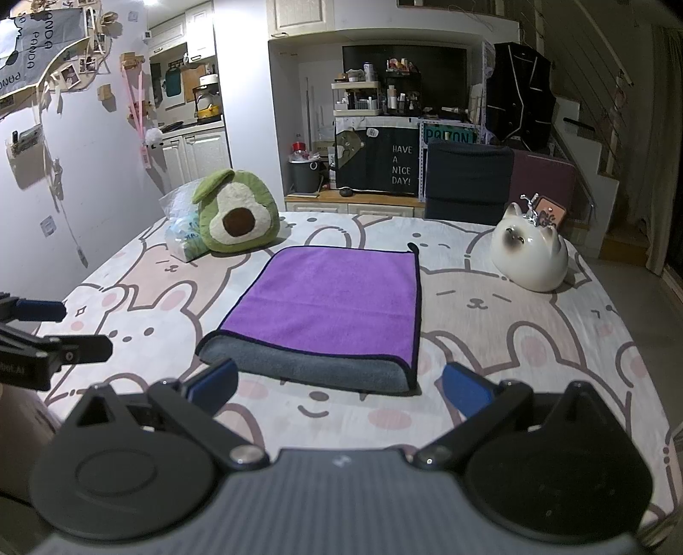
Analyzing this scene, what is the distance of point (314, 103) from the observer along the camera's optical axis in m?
2.277

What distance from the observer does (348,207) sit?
7.507ft

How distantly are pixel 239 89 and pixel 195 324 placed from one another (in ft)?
7.011

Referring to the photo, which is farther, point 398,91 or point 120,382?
point 398,91

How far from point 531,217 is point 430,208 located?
0.854m

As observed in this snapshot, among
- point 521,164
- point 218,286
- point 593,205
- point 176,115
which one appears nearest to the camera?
point 218,286

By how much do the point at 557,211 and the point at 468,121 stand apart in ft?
6.242

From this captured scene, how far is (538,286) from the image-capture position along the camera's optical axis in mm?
484

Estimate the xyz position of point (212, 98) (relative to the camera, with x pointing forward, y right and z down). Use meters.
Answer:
(2.202, -1.102, -1.644)

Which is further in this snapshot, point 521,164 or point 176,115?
point 176,115

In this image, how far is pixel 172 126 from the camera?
7.876ft

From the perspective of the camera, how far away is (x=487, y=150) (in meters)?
1.120

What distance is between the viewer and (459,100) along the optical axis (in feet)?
6.515

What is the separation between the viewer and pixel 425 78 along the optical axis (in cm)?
194.3

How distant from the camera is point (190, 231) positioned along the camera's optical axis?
62.6 cm

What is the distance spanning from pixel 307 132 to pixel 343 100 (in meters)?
0.555

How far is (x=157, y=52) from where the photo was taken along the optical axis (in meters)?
1.806

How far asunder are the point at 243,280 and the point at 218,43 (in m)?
2.220

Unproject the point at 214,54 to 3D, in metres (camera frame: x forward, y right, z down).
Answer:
(1.761, -0.955, -1.771)

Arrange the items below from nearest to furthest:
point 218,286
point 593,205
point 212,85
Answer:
1. point 218,286
2. point 593,205
3. point 212,85

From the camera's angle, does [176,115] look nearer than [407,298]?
No

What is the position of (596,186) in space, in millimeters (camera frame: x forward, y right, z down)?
(1655, 1859, -754)

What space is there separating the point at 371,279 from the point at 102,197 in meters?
1.050
